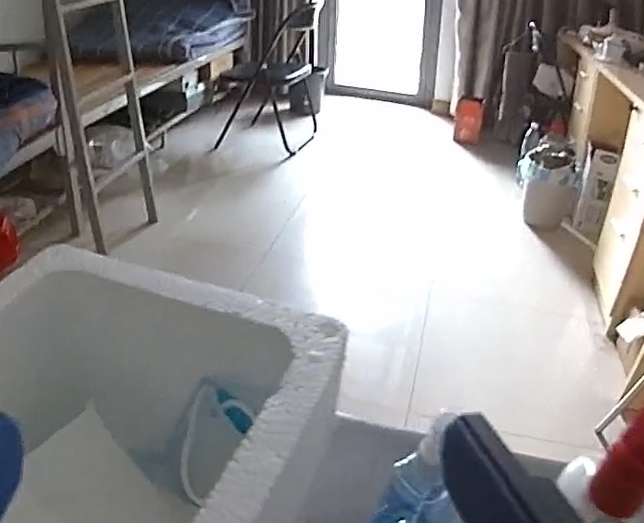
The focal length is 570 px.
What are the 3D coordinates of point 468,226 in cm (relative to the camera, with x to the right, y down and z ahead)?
(58.9, -13.7, 219.8)

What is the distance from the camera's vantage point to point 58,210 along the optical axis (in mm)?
2002

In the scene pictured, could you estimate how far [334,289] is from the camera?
1767 mm

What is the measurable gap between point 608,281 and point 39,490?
1806 millimetres

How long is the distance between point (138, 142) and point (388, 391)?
3.916 feet

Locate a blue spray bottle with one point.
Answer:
[403,510]

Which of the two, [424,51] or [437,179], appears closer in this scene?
[437,179]

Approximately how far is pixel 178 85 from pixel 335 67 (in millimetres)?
1202

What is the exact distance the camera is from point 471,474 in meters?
0.098

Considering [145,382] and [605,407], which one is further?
[605,407]

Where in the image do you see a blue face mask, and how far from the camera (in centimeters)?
(222, 428), 25.0 centimeters

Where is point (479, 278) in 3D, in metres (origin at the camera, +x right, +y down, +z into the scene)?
(0.544, 0.059, 1.883)

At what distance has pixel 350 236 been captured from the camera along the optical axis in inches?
81.02

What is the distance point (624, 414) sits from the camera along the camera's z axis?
133.8 centimetres

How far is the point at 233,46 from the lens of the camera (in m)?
3.014

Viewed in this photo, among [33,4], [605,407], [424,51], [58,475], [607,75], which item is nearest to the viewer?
[58,475]

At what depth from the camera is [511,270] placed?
1.946 metres

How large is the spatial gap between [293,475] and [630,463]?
125mm

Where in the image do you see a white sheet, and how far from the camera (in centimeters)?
(81,493), 25.0 centimeters

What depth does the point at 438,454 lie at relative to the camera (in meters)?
0.245
